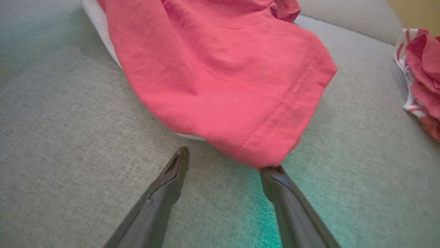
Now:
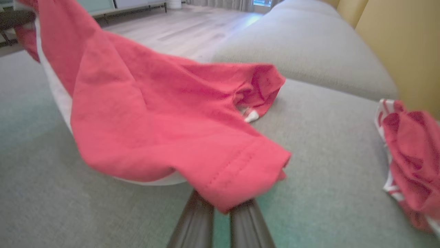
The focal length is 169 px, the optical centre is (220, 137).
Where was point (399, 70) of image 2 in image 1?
[412, 24]
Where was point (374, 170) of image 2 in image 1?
[394, 93]
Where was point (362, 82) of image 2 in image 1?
[376, 30]
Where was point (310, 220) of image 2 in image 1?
[333, 127]
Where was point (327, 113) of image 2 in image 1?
[346, 43]
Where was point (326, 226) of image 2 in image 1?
[349, 132]
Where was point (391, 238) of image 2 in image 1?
[412, 148]
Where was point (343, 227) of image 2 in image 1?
[365, 134]
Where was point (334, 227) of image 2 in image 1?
[357, 134]
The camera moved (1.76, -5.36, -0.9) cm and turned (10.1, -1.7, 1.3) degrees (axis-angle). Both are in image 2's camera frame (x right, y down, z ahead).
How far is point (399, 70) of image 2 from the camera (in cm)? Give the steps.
Match in image 1: (412, 24)
Lens distortion: too large to triangulate
Estimated depth ≈ 49.4 cm
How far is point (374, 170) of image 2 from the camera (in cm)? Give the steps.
Match in image 1: (394, 93)
Lens distortion: too large to triangulate
Estimated depth ≈ 17.0 cm
